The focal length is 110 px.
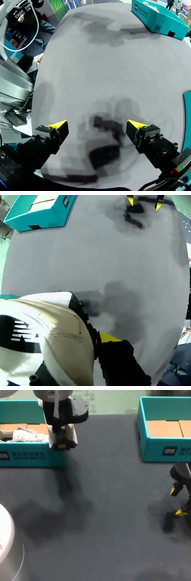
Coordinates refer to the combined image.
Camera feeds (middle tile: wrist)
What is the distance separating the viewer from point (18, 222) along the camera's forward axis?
321mm

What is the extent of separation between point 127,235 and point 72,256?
9.59 inches

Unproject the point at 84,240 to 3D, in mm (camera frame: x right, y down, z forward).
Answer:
(-44, -202, 398)

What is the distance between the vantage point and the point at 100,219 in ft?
1.29

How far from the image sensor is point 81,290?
0.40 m

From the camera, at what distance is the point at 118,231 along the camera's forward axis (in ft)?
1.28

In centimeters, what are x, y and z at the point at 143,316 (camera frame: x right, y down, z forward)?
(18.9, 10.2, 38.2)

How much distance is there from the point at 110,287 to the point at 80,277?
11.9 centimetres

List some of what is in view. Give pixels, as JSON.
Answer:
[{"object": "white shoe", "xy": [22, 338]}]

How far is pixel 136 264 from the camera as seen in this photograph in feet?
1.26

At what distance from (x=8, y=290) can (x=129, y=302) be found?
58.2 centimetres

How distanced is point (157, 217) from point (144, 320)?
502mm

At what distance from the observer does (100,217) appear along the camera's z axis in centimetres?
39.4

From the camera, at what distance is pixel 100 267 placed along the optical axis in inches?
15.49

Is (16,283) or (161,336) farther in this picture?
(16,283)

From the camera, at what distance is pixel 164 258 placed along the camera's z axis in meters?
0.38
